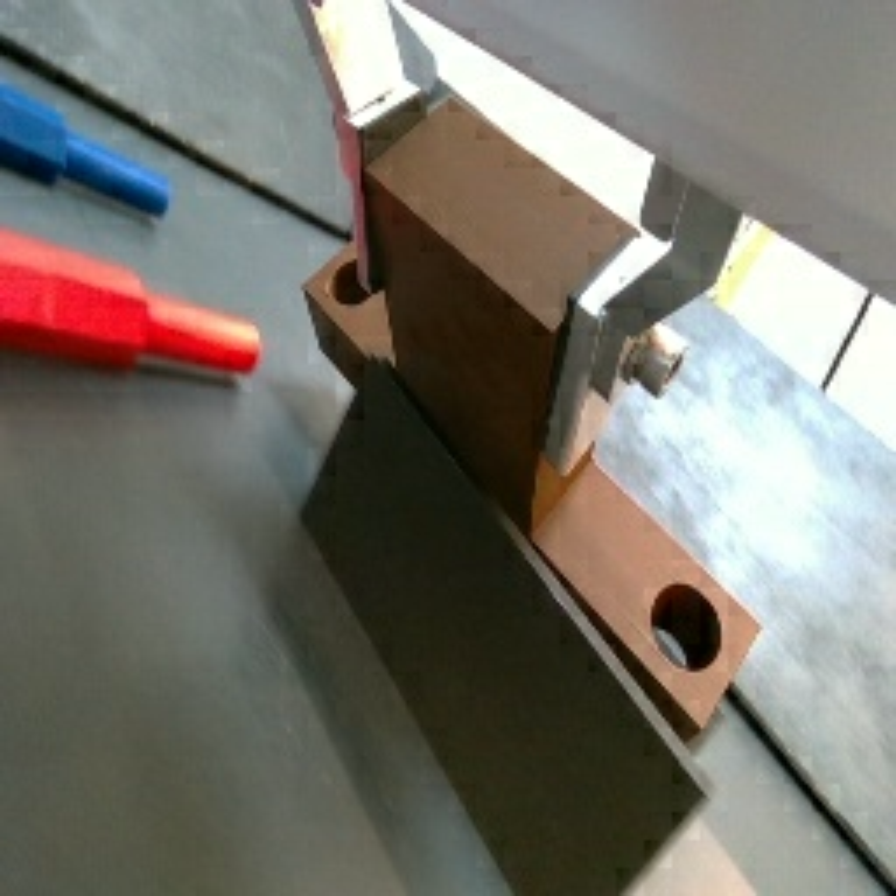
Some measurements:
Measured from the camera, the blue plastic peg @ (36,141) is 213 mm away.
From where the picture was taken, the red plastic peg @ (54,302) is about 148 mm away.
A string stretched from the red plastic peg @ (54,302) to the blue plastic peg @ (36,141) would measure 103 mm.
